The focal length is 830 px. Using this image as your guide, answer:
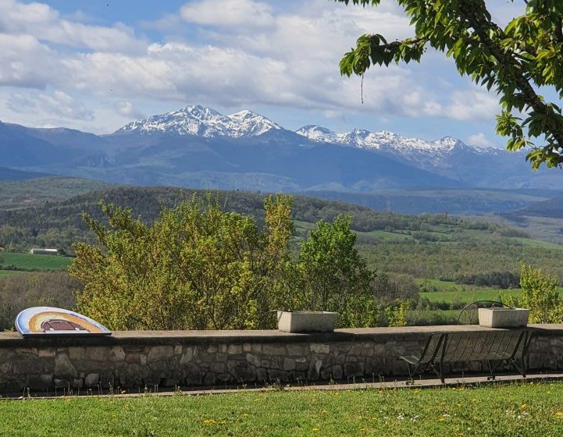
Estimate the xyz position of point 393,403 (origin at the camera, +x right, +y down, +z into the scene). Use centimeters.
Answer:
(138, 228, 1020)

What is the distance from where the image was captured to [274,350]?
12664 mm

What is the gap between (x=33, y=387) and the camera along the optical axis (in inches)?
446

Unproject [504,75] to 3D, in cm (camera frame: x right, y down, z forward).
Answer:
(209, -134, 774)

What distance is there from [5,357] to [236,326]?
13662mm

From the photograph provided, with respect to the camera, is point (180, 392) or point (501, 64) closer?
point (501, 64)

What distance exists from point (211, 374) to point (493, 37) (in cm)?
667

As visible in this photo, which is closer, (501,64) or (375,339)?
(501,64)

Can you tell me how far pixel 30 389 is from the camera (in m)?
11.3

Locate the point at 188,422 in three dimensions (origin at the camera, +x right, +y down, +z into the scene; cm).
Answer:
(-97, 214, 870)

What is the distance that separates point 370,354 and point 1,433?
6.78 metres

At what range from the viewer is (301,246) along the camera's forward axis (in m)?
33.3

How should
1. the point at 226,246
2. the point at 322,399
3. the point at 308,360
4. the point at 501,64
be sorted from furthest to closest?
the point at 226,246 → the point at 308,360 → the point at 322,399 → the point at 501,64

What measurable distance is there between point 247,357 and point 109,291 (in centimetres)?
1600

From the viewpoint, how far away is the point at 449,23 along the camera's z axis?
24.9 ft

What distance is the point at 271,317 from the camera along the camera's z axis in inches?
1046

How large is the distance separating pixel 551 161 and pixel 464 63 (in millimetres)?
1861

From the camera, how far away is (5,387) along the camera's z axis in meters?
11.2

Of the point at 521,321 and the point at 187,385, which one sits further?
the point at 521,321

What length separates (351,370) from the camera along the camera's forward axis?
13.2 meters

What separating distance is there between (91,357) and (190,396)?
5.67 feet

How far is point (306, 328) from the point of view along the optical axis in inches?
512

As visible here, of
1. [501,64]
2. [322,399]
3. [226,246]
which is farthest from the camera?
[226,246]
